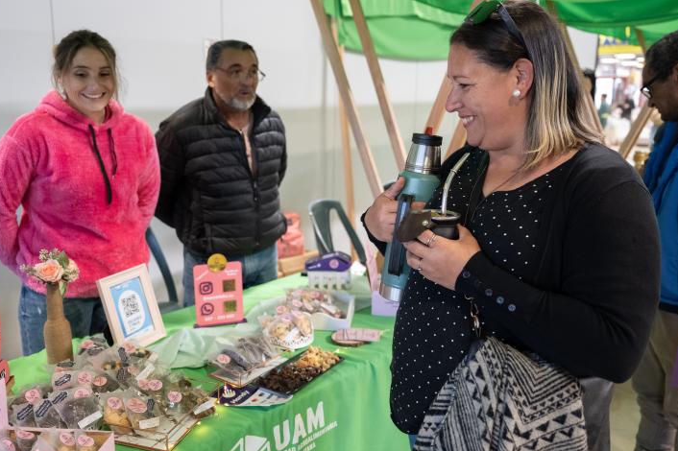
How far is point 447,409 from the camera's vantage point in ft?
3.40

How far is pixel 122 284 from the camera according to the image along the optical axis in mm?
1786

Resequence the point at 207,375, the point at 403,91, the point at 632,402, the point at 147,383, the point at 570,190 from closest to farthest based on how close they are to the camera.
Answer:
the point at 570,190, the point at 147,383, the point at 207,375, the point at 632,402, the point at 403,91

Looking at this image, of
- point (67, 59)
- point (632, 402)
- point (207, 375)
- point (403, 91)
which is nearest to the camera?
point (207, 375)

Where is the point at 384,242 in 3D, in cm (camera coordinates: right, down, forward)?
(11, 4, 134)

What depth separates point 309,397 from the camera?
1.61m

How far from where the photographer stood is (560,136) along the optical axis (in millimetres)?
989

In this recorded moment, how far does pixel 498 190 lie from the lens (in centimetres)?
105

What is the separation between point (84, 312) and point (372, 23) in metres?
3.99

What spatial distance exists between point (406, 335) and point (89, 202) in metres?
1.40

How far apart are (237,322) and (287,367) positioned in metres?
0.39

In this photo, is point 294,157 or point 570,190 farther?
point 294,157

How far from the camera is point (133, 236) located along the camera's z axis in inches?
88.2

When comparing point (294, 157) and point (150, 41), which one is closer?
point (150, 41)

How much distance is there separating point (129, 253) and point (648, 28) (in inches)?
217

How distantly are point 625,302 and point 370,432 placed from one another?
1.21m

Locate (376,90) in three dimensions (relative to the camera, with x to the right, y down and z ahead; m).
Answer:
(0.18, -0.62, 2.68)

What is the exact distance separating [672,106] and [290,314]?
5.30 feet

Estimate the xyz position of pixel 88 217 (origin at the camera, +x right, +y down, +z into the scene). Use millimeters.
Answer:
(-891, -29, 2080)

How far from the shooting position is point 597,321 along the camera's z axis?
34.5 inches

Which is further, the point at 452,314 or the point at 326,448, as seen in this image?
the point at 326,448

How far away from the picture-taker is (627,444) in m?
2.86

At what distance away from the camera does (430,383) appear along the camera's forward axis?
1.12 m
